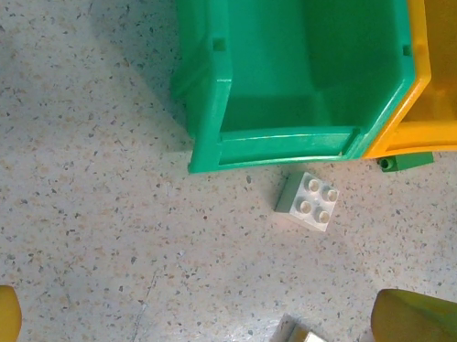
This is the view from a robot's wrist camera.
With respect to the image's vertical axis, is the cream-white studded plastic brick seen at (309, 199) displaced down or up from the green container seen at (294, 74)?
Down
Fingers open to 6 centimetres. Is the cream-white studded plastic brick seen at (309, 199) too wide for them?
No
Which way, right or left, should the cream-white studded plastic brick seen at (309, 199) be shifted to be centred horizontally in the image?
Left
